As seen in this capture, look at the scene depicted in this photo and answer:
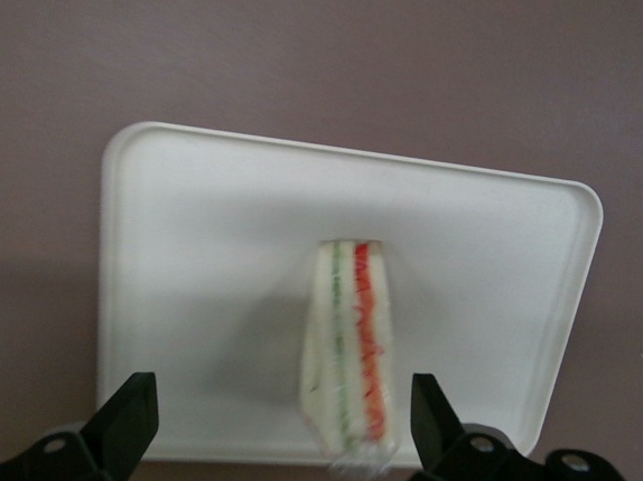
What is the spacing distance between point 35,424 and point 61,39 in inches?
11.39

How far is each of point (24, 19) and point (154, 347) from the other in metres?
0.24

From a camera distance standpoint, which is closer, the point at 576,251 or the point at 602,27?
the point at 602,27

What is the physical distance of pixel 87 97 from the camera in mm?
289

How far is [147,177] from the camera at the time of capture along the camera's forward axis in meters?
0.30

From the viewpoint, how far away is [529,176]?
0.34 m

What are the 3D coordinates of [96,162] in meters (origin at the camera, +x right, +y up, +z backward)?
(-0.156, 0.054, -0.300)

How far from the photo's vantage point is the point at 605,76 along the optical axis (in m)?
0.33

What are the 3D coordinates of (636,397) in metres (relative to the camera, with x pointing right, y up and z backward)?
(0.297, -0.148, -0.409)

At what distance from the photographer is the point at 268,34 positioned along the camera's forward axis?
11.54 inches

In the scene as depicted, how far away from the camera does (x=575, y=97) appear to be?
0.33 metres

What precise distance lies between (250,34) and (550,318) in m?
0.33

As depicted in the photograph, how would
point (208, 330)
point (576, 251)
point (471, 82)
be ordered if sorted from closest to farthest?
1. point (471, 82)
2. point (208, 330)
3. point (576, 251)

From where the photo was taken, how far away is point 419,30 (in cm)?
30.4

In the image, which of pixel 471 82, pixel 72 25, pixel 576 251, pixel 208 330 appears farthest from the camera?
pixel 576 251

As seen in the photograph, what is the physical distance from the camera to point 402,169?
326mm

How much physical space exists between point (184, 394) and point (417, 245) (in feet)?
0.73

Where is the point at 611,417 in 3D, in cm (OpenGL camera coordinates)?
(27.5, -16.9, -41.1)

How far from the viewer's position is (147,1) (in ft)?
0.92

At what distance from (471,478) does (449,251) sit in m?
0.27

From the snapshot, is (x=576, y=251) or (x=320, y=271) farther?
(x=576, y=251)

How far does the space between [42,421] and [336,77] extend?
13.76 inches

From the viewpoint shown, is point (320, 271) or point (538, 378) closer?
point (320, 271)
